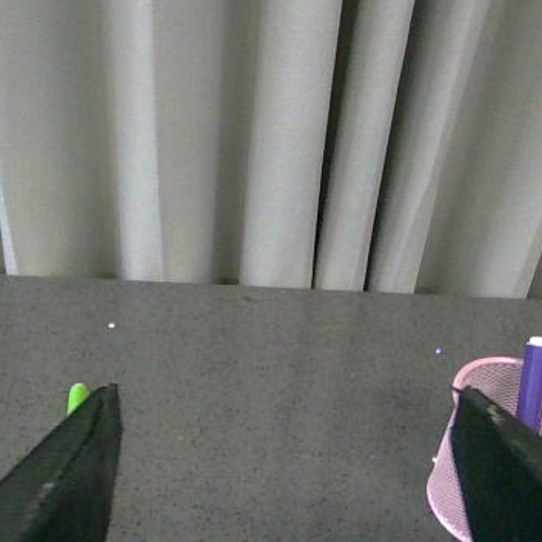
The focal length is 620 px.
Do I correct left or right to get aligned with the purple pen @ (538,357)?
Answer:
right
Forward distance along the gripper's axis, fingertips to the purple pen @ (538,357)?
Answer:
approximately 23.7 centimetres
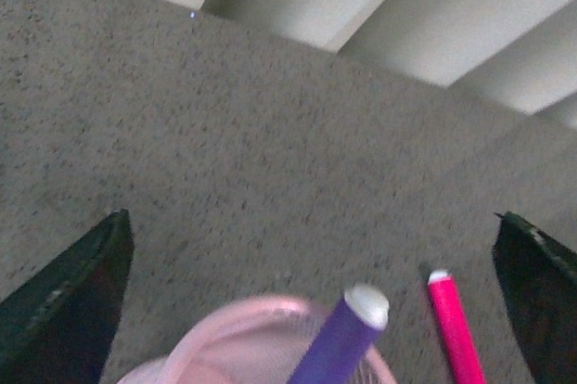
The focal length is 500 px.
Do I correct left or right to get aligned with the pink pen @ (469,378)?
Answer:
right
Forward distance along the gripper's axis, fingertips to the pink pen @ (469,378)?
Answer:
approximately 10.2 centimetres
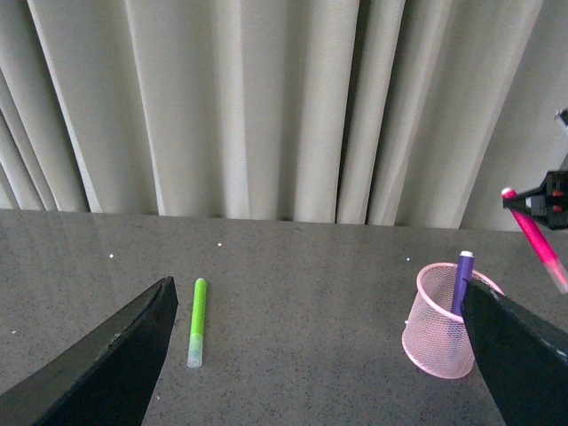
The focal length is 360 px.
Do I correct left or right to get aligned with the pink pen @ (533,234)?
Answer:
right
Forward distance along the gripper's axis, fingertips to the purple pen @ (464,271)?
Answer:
approximately 23.1 centimetres
